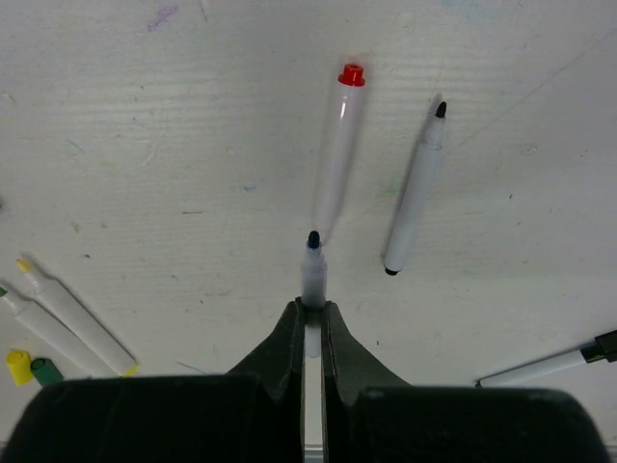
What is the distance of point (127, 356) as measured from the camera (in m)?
0.260

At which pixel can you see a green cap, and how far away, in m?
(43, 370), 0.270 m

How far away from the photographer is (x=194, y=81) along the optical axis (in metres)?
0.141

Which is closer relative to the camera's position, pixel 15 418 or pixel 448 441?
pixel 448 441

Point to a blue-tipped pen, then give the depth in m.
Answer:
(312,265), 0.118 m

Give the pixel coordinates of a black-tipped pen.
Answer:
[415, 193]

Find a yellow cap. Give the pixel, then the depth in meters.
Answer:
(17, 365), 0.264 meters

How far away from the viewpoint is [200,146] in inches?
6.23

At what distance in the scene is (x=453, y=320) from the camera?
0.225 m

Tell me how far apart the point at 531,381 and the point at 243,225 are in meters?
0.231

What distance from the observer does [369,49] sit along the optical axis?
0.132 m

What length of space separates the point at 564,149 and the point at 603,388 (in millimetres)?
211

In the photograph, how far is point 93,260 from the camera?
0.205 metres

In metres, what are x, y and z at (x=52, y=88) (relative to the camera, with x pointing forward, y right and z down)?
(0.145, -0.102, -0.058)

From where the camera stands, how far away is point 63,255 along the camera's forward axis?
0.203 m

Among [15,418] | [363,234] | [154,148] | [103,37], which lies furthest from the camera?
[15,418]

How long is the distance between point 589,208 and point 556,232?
0.017m

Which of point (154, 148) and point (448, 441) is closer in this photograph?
point (448, 441)

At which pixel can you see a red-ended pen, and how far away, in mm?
(337,145), 152 mm

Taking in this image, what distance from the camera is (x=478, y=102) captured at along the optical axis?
142 mm

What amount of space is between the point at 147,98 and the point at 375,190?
100 mm

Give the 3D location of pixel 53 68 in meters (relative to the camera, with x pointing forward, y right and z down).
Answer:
(0.140, -0.098, -0.063)
